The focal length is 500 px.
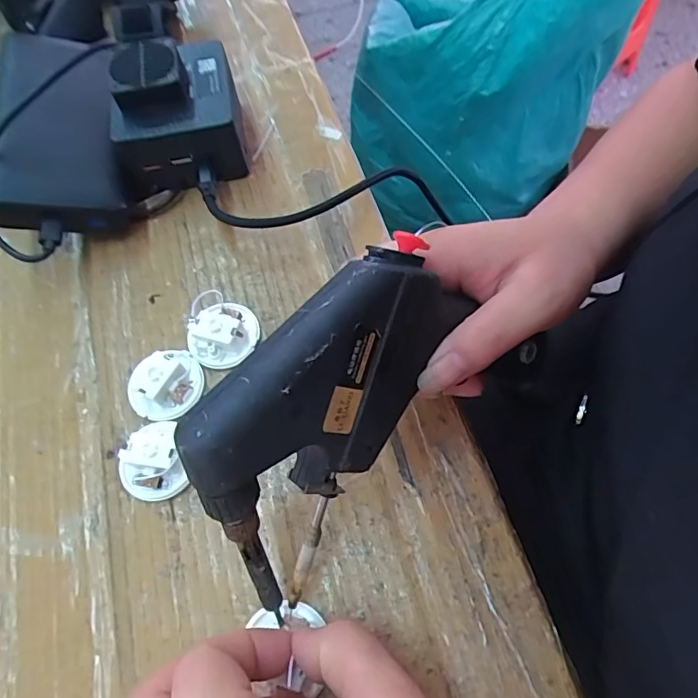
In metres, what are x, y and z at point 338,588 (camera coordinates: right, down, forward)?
(-0.005, 0.106, 0.221)

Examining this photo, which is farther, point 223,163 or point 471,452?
point 223,163

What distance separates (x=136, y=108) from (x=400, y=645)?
1.019 feet

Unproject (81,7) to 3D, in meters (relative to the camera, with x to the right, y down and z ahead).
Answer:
(-0.209, -0.267, 0.393)

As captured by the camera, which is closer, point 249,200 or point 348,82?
point 249,200

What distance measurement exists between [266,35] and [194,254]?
0.673 ft

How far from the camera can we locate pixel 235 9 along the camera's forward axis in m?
0.403

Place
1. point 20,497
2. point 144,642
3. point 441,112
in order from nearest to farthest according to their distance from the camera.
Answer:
point 144,642
point 20,497
point 441,112

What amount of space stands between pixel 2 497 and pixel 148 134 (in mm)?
207

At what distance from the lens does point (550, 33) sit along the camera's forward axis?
0.534 m

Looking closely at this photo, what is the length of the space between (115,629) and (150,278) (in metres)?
0.183

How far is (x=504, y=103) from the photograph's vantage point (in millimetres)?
619

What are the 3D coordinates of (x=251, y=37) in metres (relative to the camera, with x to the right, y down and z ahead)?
(-0.076, -0.243, 0.391)

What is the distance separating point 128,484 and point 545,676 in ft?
0.659

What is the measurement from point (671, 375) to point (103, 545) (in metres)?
0.247

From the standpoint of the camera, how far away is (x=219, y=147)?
0.302 m

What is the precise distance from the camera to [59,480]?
0.818 ft

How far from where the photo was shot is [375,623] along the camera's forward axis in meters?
0.215

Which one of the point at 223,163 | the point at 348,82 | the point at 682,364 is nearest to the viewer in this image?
the point at 682,364

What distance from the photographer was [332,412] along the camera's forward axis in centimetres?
17.7

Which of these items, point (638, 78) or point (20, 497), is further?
point (638, 78)

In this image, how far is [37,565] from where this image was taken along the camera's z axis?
0.765ft

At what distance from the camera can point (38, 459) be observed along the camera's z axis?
255 millimetres
